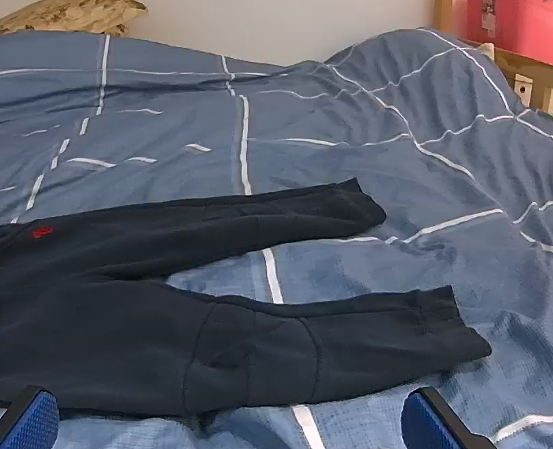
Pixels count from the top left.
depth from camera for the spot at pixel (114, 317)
~31.2cm

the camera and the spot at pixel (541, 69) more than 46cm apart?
Yes

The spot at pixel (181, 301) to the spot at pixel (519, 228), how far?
~41.6cm

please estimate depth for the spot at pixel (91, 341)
~28.8cm

